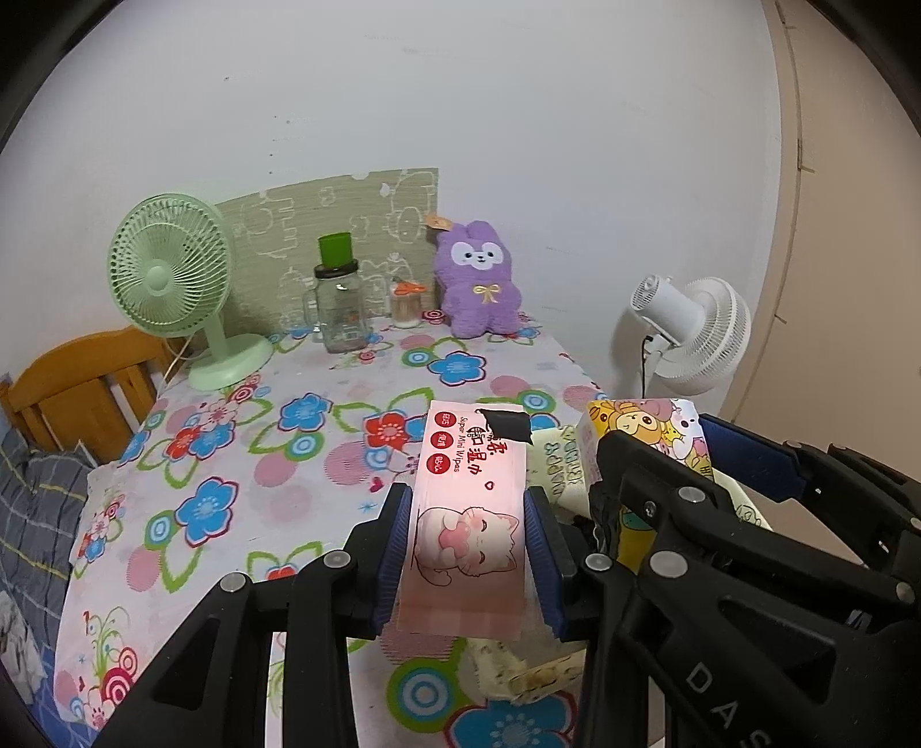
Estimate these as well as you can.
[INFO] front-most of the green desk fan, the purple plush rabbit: The green desk fan
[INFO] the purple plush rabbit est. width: 0.118 metres
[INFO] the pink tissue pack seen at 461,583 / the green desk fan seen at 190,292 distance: 0.481 metres
